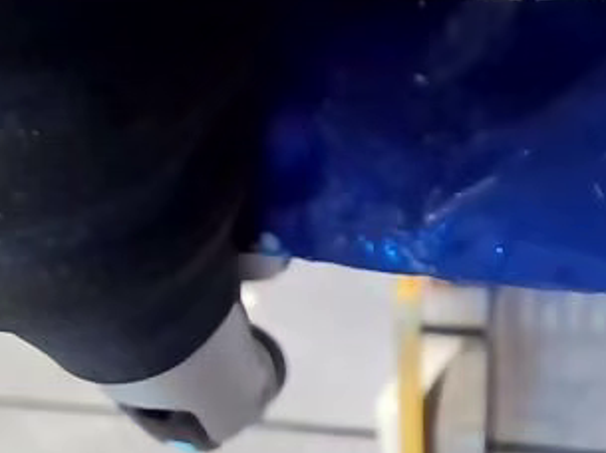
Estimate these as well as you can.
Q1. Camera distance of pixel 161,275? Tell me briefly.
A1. I'd estimate 7.6 cm.

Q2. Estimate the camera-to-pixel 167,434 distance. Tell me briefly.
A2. The depth is 9.8 cm.

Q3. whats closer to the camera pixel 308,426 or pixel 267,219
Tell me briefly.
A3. Closer: pixel 267,219

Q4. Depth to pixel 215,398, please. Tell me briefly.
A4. Close to 9.6 cm.

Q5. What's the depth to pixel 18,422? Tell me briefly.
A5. The camera is 65.4 cm from pixel 18,422.

